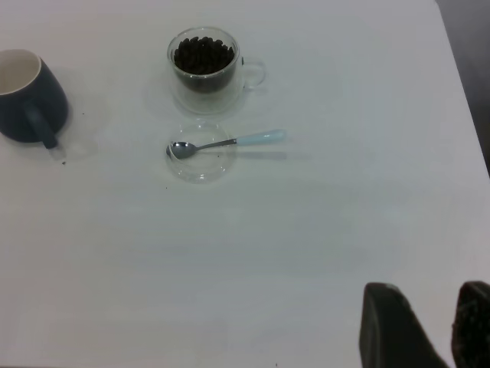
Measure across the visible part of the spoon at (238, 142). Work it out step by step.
Actual size: about 14.6 cm
Endpoints: (166, 152), (284, 137)
Size in pixels = sqrt((284 - 166)^2 + (152 - 137)^2) = 119 px
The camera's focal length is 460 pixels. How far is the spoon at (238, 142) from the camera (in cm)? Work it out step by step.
Depth = focal length * actual size / size in pixels = 460 * 14.6 / 119 = 56.4 cm
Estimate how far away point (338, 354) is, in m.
0.442
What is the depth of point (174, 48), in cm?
56.3
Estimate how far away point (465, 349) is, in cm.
12.2
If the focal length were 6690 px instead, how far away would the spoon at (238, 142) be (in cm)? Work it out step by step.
Depth = focal length * actual size / size in pixels = 6690 * 14.6 / 119 = 820.8 cm
